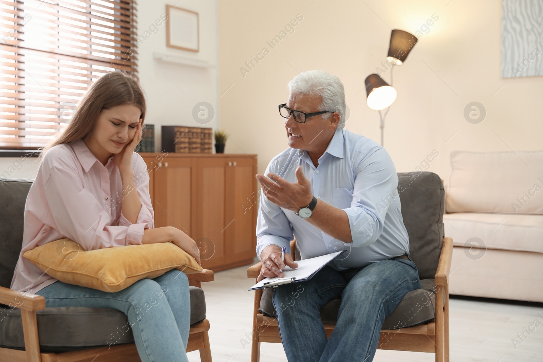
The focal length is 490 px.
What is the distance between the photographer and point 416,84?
3.87 m

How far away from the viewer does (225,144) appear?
4.59 meters

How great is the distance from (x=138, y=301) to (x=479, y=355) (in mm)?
1690

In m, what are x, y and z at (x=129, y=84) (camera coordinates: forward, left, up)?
(1.63, 0.48, 0.32)

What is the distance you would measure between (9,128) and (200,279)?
6.87 ft

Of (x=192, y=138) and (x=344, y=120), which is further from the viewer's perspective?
(x=192, y=138)

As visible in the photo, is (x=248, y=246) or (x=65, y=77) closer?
(x=65, y=77)

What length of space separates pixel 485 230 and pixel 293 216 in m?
1.87

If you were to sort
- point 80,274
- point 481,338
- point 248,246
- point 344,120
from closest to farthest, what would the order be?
point 80,274, point 344,120, point 481,338, point 248,246

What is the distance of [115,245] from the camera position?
1.49 meters

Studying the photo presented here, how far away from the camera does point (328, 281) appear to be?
1644 millimetres

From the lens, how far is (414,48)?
3875 mm

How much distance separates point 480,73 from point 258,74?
6.33 feet

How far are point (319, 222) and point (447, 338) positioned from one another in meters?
0.92

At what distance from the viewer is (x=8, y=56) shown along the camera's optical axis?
120 inches

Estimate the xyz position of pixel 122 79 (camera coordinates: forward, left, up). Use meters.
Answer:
(1.62, 0.50, 0.34)

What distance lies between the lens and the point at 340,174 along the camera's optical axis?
1.72 meters

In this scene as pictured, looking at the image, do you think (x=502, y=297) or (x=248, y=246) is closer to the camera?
(x=502, y=297)

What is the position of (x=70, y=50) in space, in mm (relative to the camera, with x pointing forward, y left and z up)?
(3441, 1413, 921)

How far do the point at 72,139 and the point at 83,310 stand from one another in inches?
21.8

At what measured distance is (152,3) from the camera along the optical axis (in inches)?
157

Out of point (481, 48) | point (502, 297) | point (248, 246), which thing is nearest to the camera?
point (502, 297)

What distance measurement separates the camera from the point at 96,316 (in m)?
1.38
